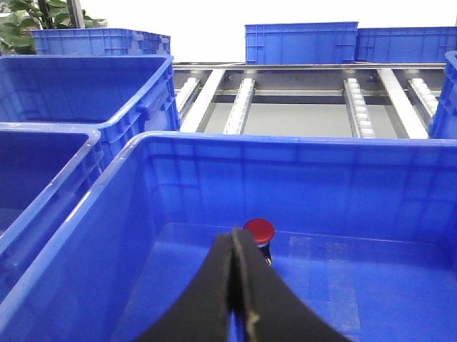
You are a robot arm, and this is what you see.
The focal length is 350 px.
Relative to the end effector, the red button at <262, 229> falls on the right.
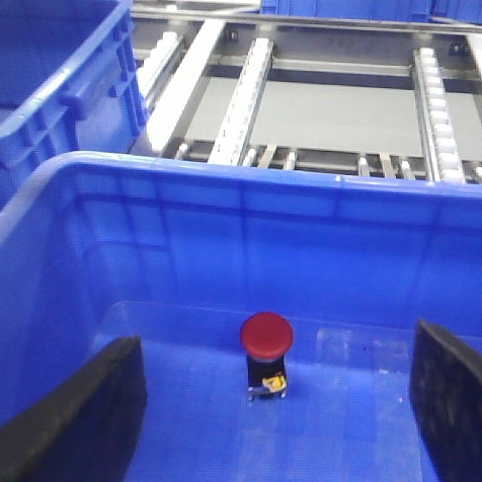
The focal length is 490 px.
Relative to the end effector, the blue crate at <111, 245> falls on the left.
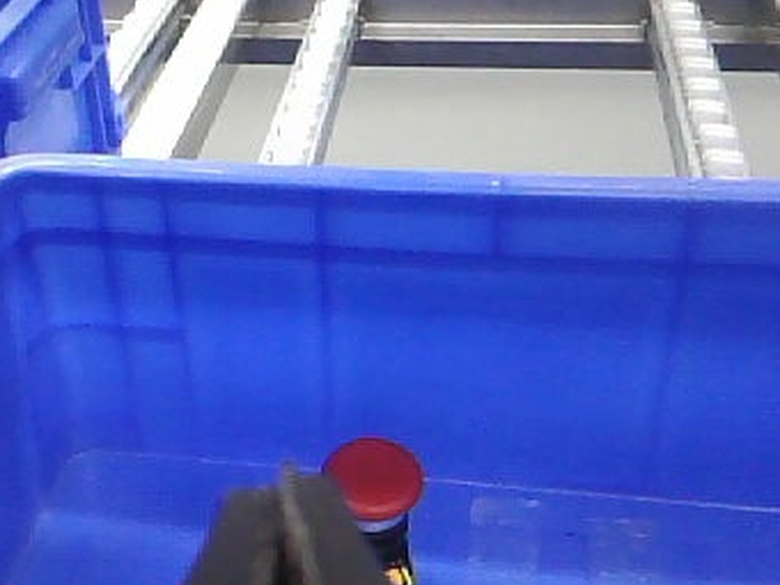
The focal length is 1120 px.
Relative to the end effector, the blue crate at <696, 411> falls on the right.
